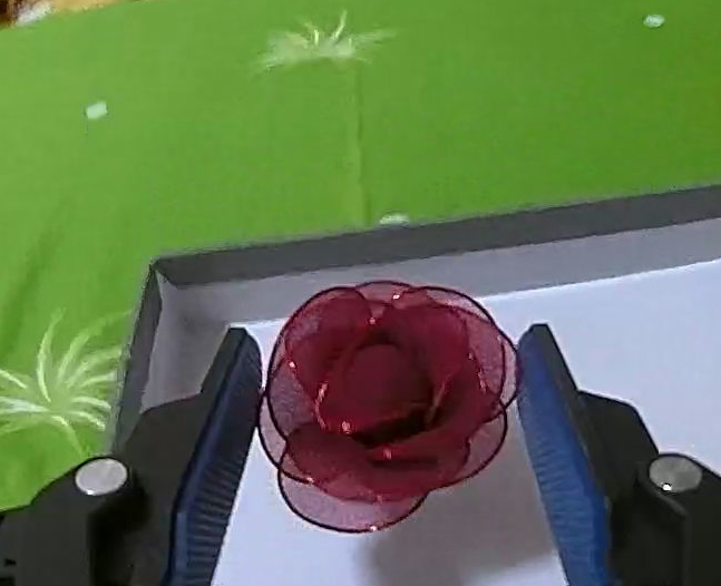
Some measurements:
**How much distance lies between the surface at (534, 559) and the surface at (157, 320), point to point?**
4.4 in

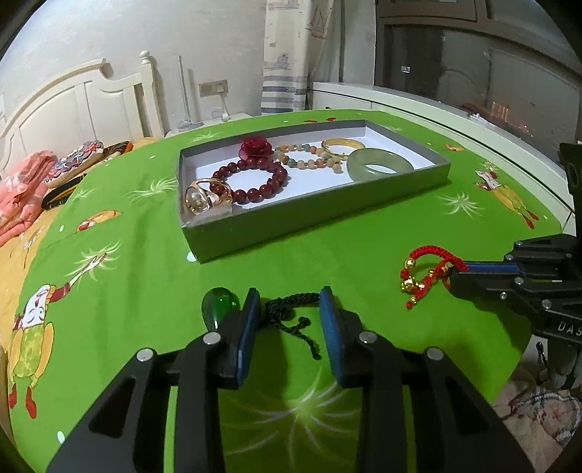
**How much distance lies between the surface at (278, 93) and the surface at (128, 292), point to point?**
45.9 in

